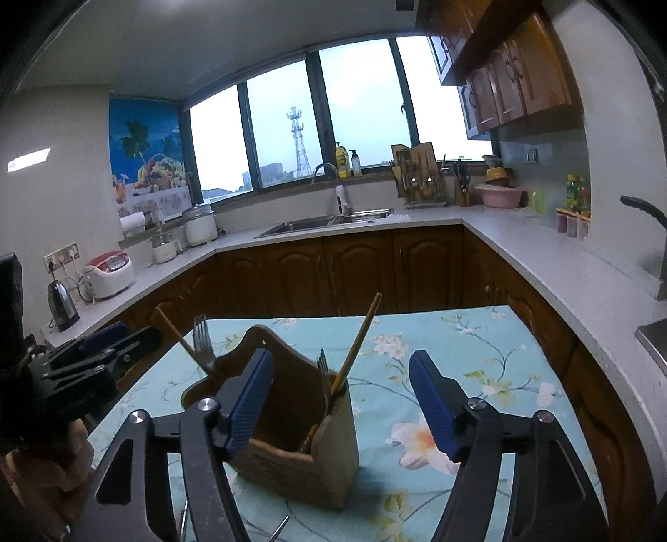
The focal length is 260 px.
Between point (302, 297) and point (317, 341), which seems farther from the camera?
point (302, 297)

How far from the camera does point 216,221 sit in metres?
1.85

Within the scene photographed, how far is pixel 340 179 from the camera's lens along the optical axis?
1527 mm

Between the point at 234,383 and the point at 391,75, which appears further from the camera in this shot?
the point at 391,75

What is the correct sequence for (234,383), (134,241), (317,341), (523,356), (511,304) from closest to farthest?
1. (234,383)
2. (523,356)
3. (317,341)
4. (511,304)
5. (134,241)

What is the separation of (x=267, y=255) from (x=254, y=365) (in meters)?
1.27

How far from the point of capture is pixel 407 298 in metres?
1.22

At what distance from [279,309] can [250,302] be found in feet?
0.63

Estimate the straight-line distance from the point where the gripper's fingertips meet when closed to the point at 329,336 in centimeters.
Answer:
33.0

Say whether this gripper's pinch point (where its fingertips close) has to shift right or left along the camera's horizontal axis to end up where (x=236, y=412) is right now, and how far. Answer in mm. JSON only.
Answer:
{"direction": "left", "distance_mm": 34}

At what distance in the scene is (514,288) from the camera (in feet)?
1.87

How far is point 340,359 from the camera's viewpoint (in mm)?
394

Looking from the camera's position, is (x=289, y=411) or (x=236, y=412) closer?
(x=236, y=412)

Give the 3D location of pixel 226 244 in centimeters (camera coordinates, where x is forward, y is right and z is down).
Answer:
(140.4, -66.0, -24.4)

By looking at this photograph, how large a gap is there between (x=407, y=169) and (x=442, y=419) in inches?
58.25

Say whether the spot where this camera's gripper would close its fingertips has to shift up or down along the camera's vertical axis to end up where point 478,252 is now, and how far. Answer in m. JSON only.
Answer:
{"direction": "up", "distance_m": 0.162}

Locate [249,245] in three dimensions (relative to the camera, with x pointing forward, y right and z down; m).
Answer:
(1.307, -0.477, -0.212)

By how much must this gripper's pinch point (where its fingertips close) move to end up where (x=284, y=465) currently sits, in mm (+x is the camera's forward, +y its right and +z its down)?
(27, -42, 99)

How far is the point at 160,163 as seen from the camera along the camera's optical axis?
58.74 inches

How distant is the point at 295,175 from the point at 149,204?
44.35 inches

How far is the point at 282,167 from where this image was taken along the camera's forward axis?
170.1cm

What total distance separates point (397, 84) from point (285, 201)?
1.15 metres

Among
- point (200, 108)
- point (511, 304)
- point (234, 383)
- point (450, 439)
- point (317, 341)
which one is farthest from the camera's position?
point (200, 108)

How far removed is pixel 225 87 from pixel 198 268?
1543 mm

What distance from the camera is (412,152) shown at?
1304 mm

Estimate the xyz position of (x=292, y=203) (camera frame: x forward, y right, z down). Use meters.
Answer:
(1.668, -0.317, -0.560)

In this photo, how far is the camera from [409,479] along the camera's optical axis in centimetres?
19.5
